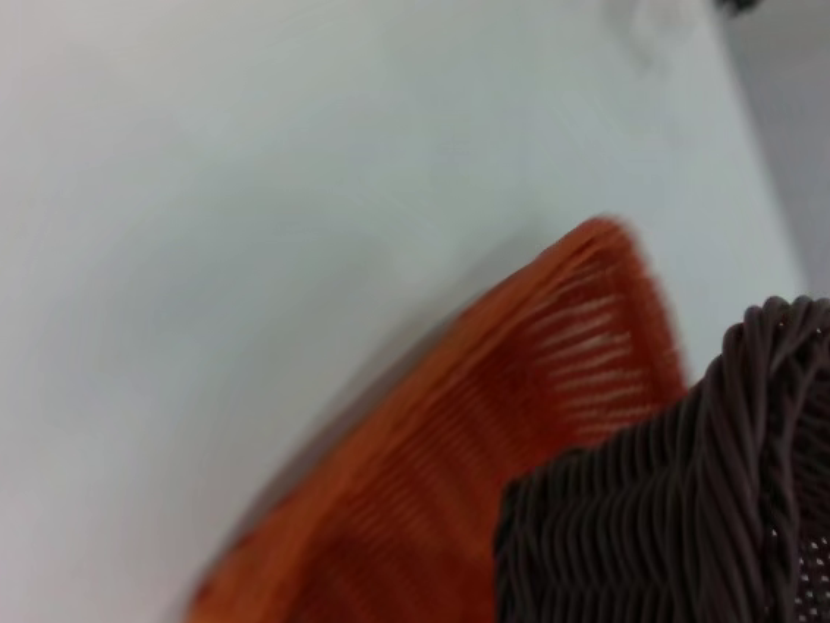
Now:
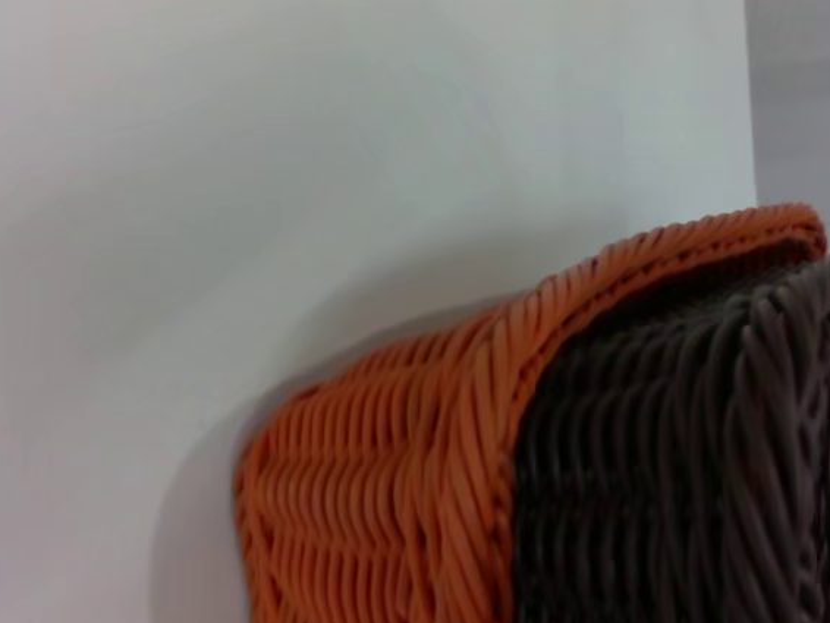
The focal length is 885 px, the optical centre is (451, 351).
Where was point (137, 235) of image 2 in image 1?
[38, 452]
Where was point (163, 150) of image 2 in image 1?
[49, 393]
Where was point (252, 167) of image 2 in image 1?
[124, 378]
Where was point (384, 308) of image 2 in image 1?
[267, 433]
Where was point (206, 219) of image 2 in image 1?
[91, 424]
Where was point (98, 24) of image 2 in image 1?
out of view
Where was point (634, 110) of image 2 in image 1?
[537, 183]
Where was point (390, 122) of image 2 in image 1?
[247, 301]
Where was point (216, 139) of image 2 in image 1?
[89, 372]
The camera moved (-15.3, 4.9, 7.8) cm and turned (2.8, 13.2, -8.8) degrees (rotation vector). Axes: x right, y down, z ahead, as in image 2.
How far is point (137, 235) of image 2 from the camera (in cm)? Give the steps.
In image 1: (38, 452)
Lens distortion: small
Corrected for the turn = (38, 452) rotated by (-2.8, -13.2, 8.8) degrees = (-265, 423)
Disparity in x = -265 - 137 = -402 px
Pixels from centre = -265 - 451 = -716 px
Depth = (focal length · move right - pixels from centre · move ahead) / disparity = (885 · (-15.3) - (-716) · 7.8) / (-402) = (-13540.5 - (-5584.8)) / (-402) = -7955.7 / (-402) = 19.8 cm
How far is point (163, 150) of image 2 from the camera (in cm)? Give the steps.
In image 1: (49, 393)
Lens distortion: small
Corrected for the turn = (49, 393) rotated by (-2.8, -13.2, 8.8) degrees = (-237, 357)
Disparity in x = -237 - 163 = -400 px
Pixels from centre = -237 - 451 = -688 px
Depth = (focal length · move right - pixels from centre · move ahead) / disparity = (885 · (-15.3) - (-688) · 7.8) / (-400) = (-13540.5 - (-5366.4)) / (-400) = -8174.1 / (-400) = 20.4 cm
